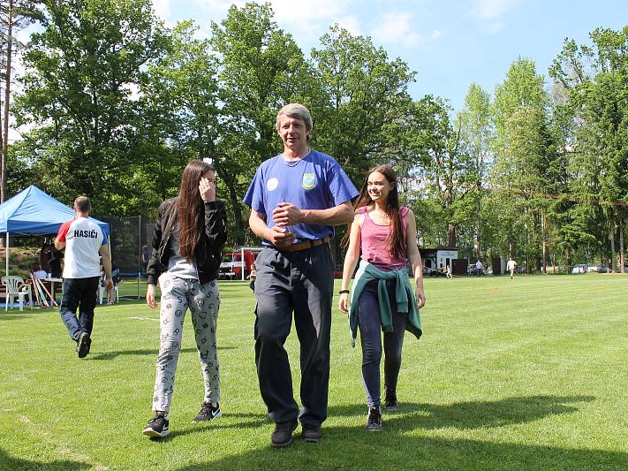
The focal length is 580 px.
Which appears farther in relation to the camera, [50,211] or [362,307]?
[50,211]

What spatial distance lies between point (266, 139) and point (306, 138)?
4003 cm

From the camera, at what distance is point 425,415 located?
4.40 meters

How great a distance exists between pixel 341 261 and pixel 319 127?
1498 cm

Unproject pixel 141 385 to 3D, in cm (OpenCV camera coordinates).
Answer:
(-162, 141, 540)

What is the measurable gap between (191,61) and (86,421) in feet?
136

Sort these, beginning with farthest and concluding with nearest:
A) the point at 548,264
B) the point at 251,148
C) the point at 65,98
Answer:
the point at 548,264 > the point at 251,148 > the point at 65,98

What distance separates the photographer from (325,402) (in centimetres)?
387

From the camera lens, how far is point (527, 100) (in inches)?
2596

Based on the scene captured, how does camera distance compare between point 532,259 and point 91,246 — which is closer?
point 91,246

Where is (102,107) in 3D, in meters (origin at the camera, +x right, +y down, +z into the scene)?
(-13.33, -8.05, 36.05)

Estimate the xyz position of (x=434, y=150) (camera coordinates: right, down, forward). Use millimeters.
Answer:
(9687, -6848, 46980)

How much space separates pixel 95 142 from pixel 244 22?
1534 centimetres

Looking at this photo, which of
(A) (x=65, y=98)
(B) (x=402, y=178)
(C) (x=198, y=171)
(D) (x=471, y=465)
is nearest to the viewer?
(D) (x=471, y=465)

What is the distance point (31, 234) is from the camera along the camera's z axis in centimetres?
1729

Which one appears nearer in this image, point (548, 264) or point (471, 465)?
point (471, 465)

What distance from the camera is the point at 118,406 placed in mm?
4622

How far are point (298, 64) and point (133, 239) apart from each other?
27.6m

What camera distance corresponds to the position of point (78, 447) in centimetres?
360

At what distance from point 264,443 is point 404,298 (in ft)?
5.08

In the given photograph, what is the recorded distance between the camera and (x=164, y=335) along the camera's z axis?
403 cm

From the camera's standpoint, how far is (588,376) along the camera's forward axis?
588 cm

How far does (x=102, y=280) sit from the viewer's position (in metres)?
17.2
